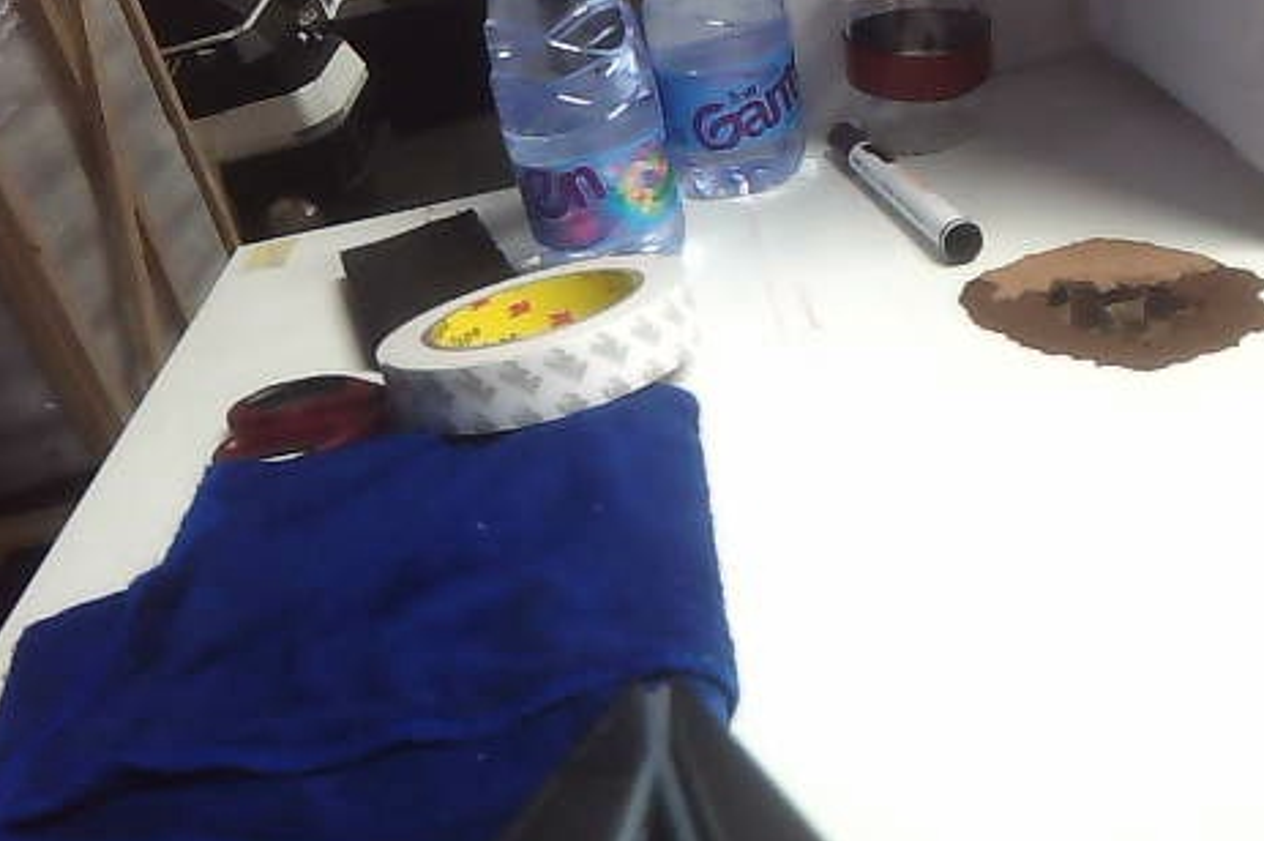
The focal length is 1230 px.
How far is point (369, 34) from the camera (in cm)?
133.5
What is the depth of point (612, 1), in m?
0.497
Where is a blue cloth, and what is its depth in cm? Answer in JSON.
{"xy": [358, 683], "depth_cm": 31.1}
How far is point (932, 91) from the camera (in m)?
0.564
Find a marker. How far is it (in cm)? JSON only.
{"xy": [902, 192], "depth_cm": 50.9}
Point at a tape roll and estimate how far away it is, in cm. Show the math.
Position in the image: (533, 339)
Endpoints: (395, 396), (693, 296)
Apparent span = sqrt((693 - 395)^2 + (396 - 296)^2) = 314 px
Physical span ≈ 10.8 cm
Distance from the camera = focal length * physical span / apparent span = 1230 * 10.8 / 314 = 42.3 cm
